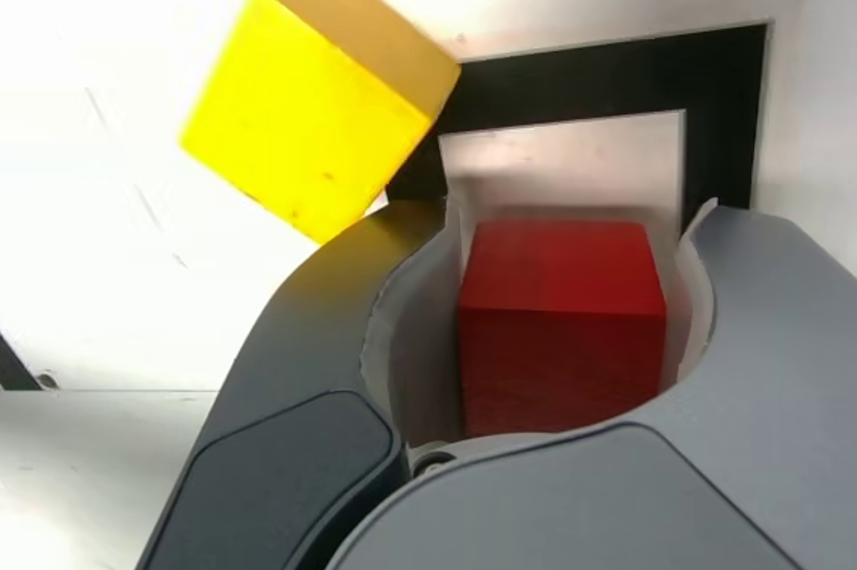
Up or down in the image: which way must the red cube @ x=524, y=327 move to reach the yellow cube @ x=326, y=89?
Up.

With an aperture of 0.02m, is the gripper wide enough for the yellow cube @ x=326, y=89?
No.

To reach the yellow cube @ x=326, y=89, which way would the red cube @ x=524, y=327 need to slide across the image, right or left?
Left.

